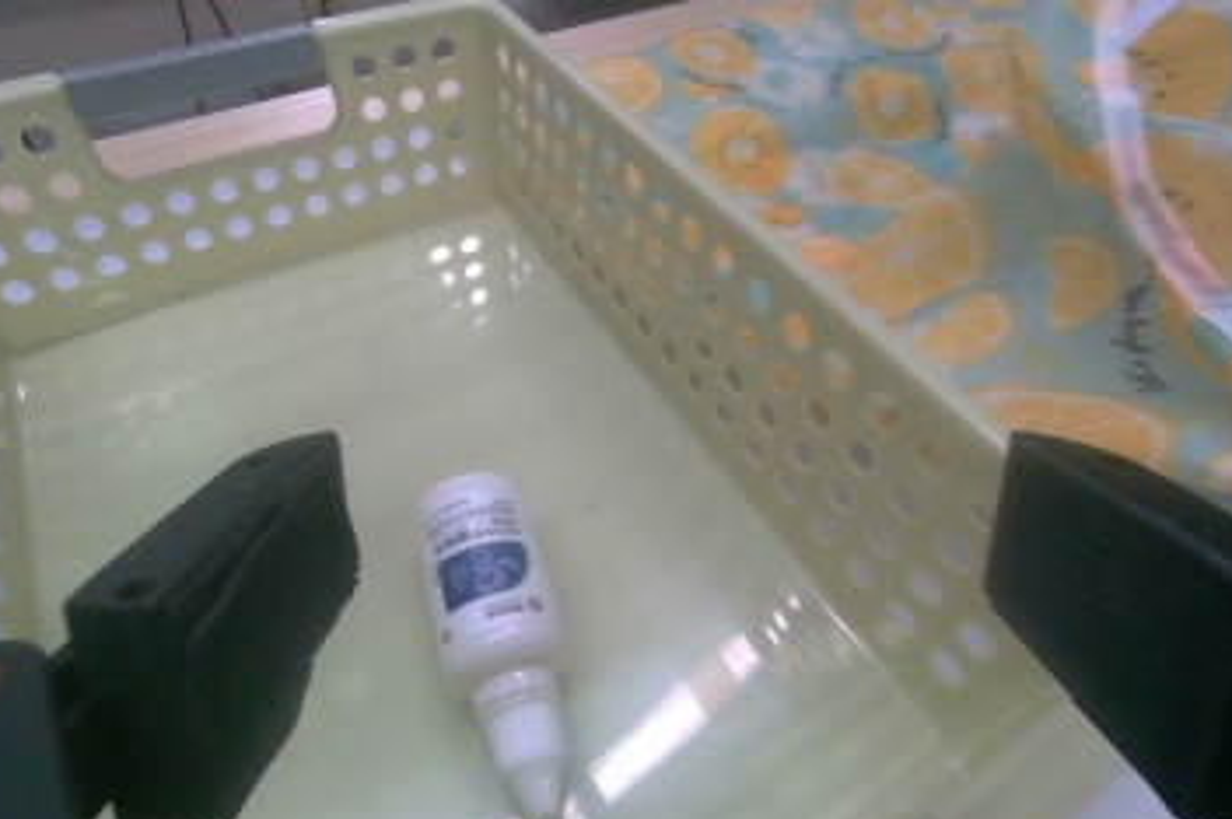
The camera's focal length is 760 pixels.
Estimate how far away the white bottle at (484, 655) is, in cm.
17.7
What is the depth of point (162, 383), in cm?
26.2
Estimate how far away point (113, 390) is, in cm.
25.9
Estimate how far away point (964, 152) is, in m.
0.358
